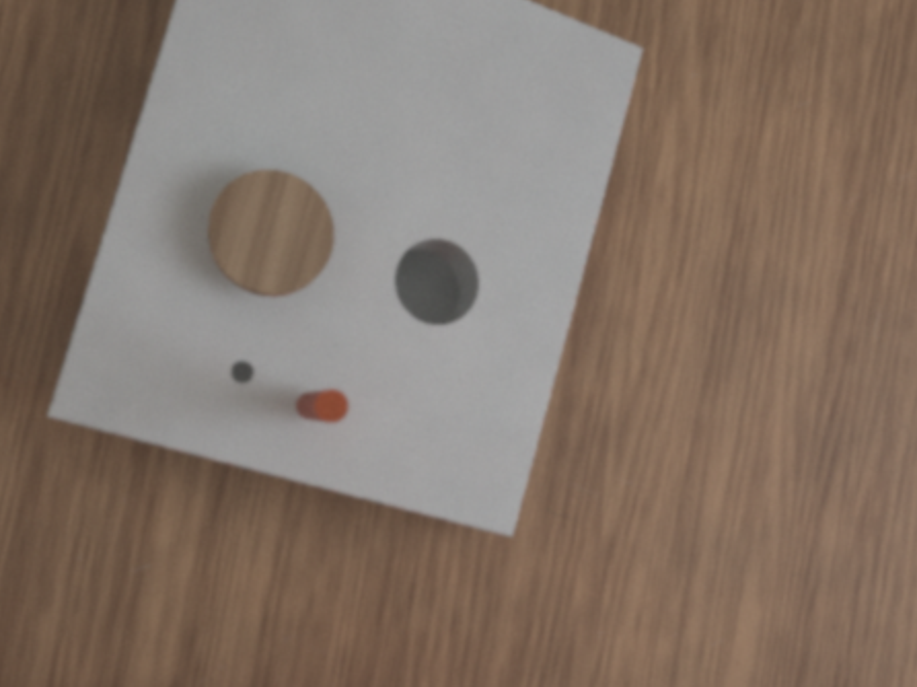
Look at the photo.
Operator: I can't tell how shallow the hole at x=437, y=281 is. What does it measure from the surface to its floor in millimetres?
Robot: 21
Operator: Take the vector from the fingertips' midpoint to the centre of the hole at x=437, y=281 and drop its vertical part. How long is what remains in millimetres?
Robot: 84
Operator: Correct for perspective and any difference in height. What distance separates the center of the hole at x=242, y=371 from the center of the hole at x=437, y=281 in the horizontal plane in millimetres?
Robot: 58
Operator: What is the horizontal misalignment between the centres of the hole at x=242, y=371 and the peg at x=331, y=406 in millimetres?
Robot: 19
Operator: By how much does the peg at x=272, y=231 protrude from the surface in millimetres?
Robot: 7
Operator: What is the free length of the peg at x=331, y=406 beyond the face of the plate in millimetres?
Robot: 45
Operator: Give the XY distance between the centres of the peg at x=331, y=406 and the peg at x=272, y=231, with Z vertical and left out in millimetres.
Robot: 45
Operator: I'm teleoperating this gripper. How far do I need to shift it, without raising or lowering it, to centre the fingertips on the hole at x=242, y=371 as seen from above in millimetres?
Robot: 55
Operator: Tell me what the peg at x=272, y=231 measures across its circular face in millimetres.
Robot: 32
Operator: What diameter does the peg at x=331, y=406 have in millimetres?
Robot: 7
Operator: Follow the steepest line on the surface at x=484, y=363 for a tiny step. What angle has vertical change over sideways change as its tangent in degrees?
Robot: 0
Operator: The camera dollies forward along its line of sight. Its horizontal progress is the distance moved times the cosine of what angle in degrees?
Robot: 74
